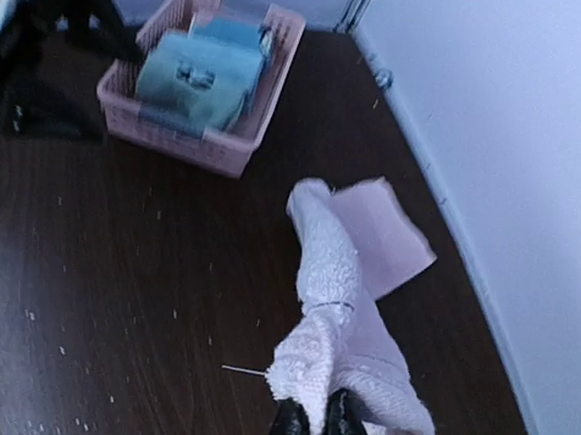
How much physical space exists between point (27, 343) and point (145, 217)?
0.666 feet

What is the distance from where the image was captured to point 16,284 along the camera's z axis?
38.8 cm

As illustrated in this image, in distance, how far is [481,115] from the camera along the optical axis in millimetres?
561

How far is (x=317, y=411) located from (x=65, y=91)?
590 mm

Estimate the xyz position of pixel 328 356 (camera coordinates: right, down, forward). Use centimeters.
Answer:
(0.9, 3.4, 9.8)

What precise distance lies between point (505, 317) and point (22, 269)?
650 millimetres

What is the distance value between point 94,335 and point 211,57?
387 mm

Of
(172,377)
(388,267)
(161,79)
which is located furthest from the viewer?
(388,267)

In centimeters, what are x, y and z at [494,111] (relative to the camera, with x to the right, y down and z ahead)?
(29.6, -15.2, 53.5)

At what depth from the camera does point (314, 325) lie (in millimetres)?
110

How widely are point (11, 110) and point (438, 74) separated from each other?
611 mm

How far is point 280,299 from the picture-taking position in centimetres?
47.8

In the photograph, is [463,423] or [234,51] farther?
[234,51]

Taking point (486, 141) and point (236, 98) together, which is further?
point (486, 141)

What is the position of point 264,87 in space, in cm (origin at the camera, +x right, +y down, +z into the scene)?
(-4.1, -19.6, 60.1)

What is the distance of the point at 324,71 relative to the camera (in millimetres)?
689

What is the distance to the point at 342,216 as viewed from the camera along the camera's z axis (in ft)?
1.810

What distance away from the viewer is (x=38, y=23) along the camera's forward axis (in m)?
0.219

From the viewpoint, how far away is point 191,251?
47.2 cm

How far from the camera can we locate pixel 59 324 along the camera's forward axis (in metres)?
0.387

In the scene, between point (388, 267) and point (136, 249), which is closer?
point (136, 249)

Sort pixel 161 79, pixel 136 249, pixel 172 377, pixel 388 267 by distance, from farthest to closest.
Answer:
pixel 388 267
pixel 161 79
pixel 136 249
pixel 172 377

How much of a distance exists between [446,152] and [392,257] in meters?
0.219
